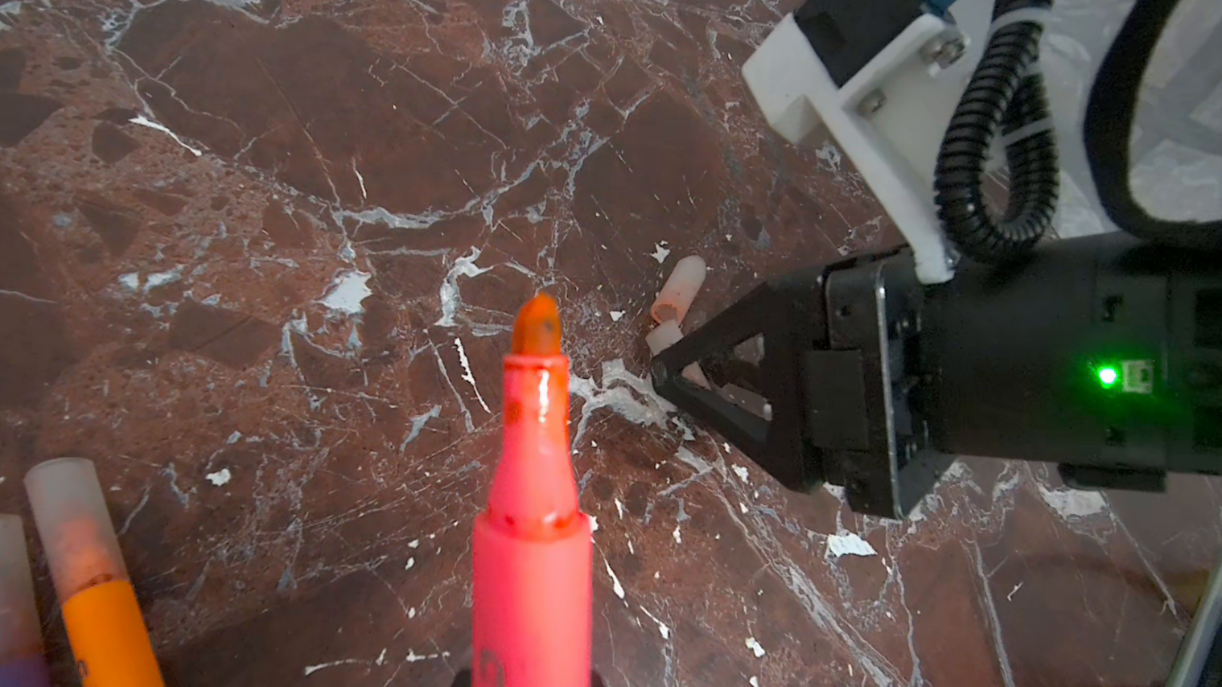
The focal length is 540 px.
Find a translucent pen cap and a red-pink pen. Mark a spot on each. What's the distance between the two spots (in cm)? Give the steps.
Translucent pen cap: at (65, 495), depth ≈ 14.7 cm
Red-pink pen: at (532, 519), depth ≈ 6.1 cm
Difference across the image ≈ 12.8 cm
Depth difference = 14.7 − 6.1 = 8.6 cm
Straight-line distance = √(difference across the image² + depth difference²) = √(12.8² + 8.6²) = 15.4 cm
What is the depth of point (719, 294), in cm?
28.4
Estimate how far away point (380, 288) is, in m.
0.22
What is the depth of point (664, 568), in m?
0.21
